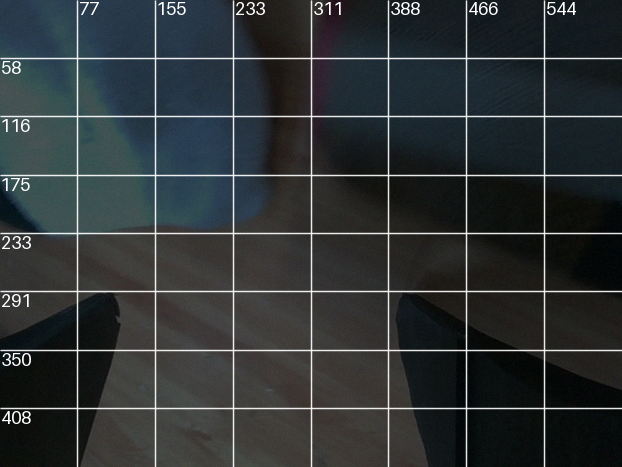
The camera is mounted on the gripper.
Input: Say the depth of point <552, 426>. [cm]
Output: 6.9 cm.
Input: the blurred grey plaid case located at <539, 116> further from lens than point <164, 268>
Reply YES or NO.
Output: NO.
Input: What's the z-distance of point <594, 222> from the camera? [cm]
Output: 12.4 cm.
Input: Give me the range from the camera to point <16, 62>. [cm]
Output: 10.4 cm.
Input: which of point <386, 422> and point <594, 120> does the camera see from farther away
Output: Point <386, 422>.
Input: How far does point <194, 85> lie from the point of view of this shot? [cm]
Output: 12.5 cm.
